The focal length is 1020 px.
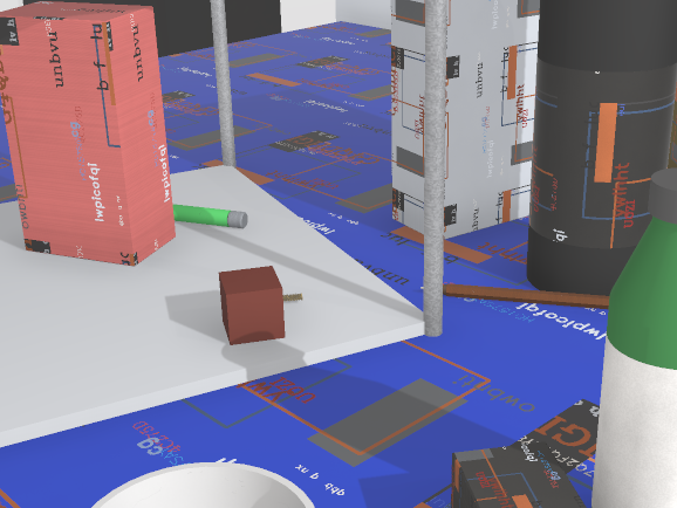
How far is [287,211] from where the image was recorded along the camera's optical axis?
0.823m

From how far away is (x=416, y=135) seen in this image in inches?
30.28

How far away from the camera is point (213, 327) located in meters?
0.640

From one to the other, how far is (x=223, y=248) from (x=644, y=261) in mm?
412

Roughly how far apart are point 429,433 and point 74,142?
332 mm

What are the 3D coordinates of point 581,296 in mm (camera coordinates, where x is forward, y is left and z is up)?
(667, -159, -28)

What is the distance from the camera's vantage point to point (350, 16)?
1.595 metres

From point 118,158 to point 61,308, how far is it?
0.109m

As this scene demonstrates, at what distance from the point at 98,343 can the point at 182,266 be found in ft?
0.389

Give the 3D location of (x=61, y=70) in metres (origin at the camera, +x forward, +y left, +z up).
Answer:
(0.688, 0.186, 0.123)

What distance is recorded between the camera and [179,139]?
1.044 meters

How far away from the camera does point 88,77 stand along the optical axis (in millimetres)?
682

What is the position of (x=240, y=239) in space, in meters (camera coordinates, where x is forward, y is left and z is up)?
(0.771, 0.074, 0.011)

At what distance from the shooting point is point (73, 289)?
2.287ft

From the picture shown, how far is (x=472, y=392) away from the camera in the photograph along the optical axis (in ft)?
1.892

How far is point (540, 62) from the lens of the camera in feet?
2.128
